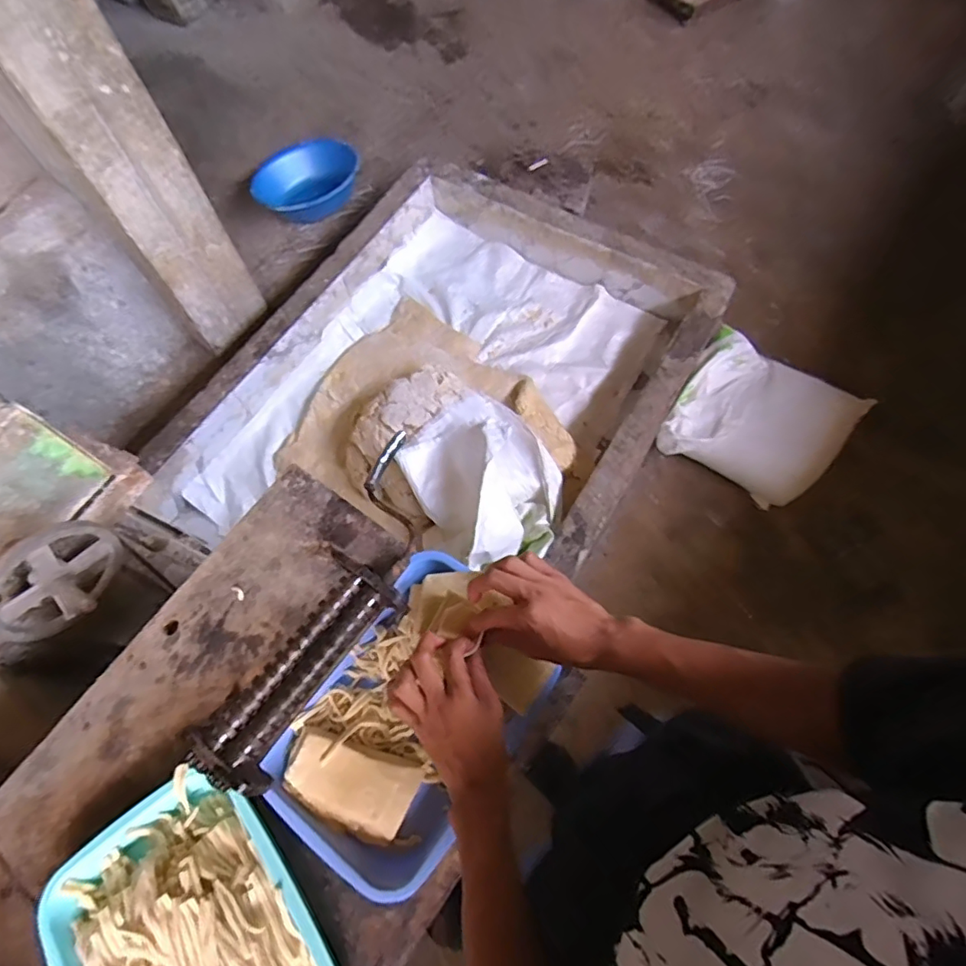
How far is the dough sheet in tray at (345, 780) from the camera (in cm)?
59.4
